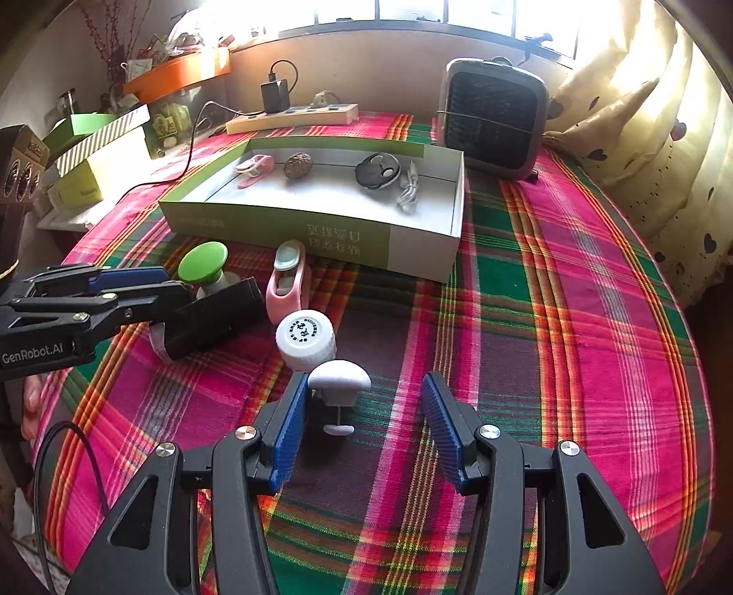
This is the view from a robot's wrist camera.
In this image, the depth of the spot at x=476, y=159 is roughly 26 centimetres.
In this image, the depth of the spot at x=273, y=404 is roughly 9 centimetres.
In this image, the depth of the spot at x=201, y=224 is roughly 19 centimetres.
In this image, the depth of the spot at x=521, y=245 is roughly 19 centimetres.
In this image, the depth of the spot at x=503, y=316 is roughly 15 centimetres.
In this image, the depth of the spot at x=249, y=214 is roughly 17 centimetres.
